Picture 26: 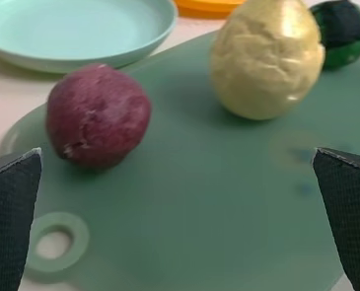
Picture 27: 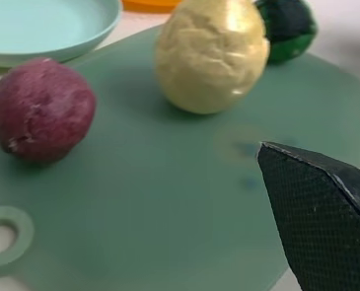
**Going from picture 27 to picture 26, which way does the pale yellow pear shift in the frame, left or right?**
right

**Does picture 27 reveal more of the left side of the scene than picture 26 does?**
no

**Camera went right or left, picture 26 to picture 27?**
right

